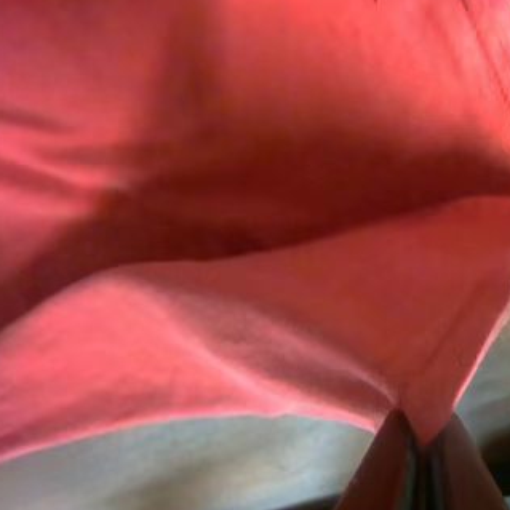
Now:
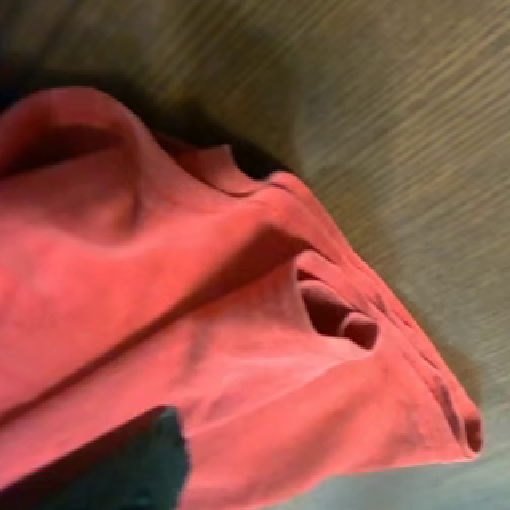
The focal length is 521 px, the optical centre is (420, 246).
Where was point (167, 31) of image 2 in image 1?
out of view
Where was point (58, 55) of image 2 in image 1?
out of view
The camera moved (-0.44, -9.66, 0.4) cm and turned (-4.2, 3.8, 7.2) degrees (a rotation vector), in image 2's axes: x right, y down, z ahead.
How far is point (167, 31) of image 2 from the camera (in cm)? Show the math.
Same point in image 1: out of view, so can't triangulate
Estimated depth ≈ 13.5 cm
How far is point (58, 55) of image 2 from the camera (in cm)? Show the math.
Same point in image 1: out of view, so can't triangulate
Estimated depth ≈ 14.1 cm
